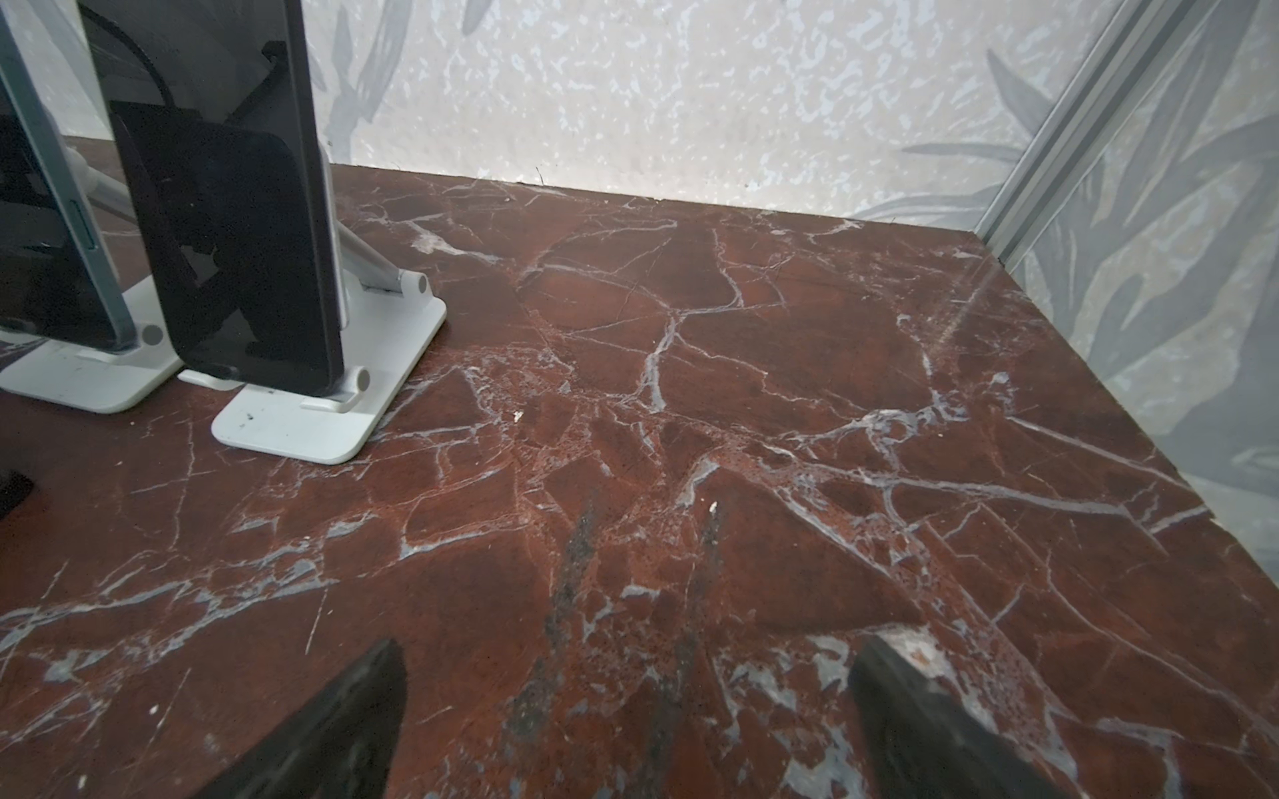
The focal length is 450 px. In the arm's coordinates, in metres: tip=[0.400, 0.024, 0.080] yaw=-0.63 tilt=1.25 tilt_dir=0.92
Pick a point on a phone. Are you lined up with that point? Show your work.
Phone: pixel (197, 64)
Spot straight below the gripper: (612, 737)
Gap right in the image ≈ -0.143 m
Gap up in the image ≈ 0.138 m
Image right, in the arm's axes = (cos(yaw), sin(yaw)) = (cos(-0.63), sin(-0.63)) = (0.808, -0.589)
Image up, in the arm's axes = (-sin(yaw), cos(yaw)) = (0.589, 0.808)
Move = gap right × image right + gap up × image up = -0.143 × (0.808, -0.589) + 0.138 × (0.589, 0.808) = (-0.034, 0.196) m
Target = tip + move = (0.400, 0.024) + (-0.034, 0.196) = (0.366, 0.220) m
Length of the move = √((-0.034)² + 0.196²) = 0.199 m
Lined up (within 0.02 m)? 0.199 ≥ 0.02, so no
